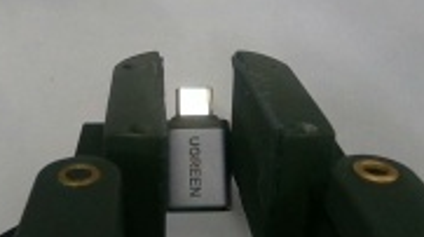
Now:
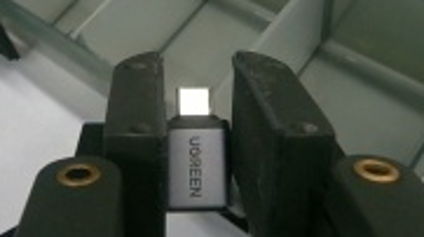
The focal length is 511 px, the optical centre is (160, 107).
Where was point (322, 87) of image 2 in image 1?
out of view
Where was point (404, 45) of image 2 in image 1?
out of view
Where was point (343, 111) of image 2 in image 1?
out of view
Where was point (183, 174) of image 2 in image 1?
moved
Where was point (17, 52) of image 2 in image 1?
out of view
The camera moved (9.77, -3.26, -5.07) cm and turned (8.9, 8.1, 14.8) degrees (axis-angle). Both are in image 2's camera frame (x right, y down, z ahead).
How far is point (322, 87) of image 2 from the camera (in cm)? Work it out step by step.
Match in image 1: out of view, so can't triangulate
Depth by eye ≈ 17.3 cm
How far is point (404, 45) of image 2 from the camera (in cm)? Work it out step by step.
Match in image 1: out of view, so can't triangulate
Depth by eye ≈ 15.6 cm
